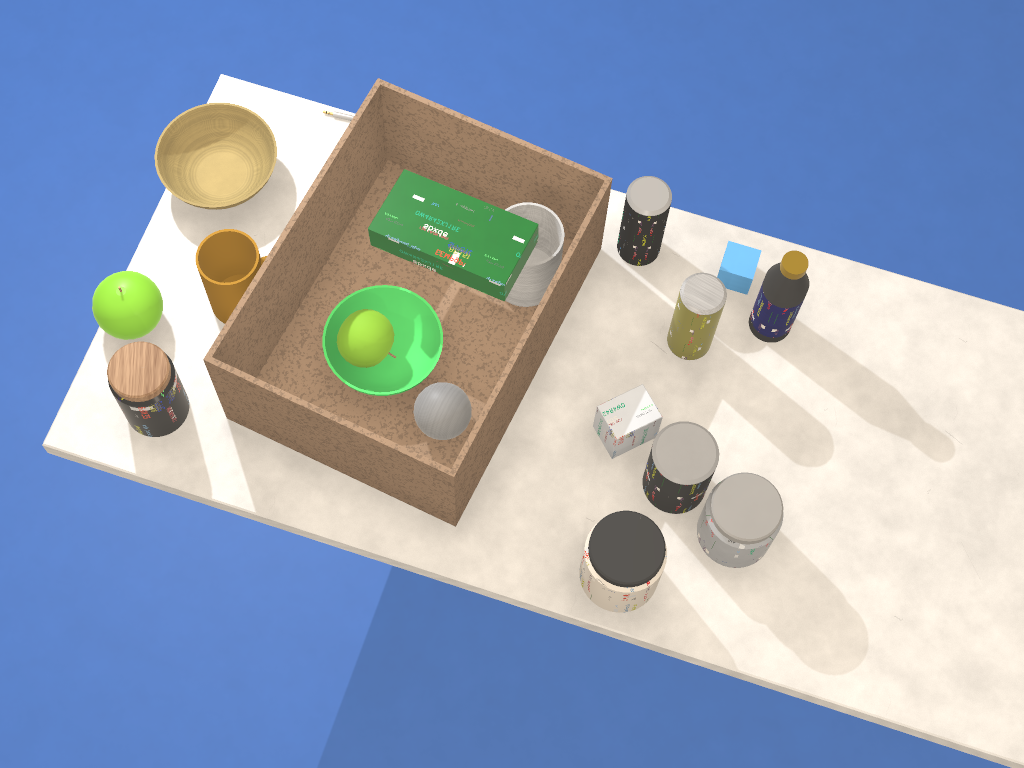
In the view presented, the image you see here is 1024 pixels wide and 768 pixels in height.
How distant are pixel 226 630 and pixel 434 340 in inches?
35.05

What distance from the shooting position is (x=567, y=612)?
5.609ft

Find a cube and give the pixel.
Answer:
(738, 267)

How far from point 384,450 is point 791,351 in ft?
1.747

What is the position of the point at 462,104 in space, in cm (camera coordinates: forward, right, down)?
(287.9, -9.3, -52.6)

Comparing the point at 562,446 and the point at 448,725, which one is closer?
the point at 562,446

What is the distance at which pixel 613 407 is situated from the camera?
173.7 cm

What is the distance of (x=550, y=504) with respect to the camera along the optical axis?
1759 mm

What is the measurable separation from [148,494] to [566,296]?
1.067m

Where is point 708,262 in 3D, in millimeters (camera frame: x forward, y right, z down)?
(1886, 242, -150)

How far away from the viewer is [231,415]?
5.811 ft

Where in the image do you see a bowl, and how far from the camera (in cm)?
(216, 155), 192.4 cm

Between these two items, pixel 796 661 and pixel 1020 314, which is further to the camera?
pixel 1020 314

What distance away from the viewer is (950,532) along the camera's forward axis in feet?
5.763

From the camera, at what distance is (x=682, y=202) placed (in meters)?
2.807

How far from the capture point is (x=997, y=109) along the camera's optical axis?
9.521 ft

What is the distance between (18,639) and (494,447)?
3.600 feet

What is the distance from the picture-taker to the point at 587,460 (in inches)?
70.11

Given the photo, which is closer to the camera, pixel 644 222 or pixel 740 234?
pixel 644 222
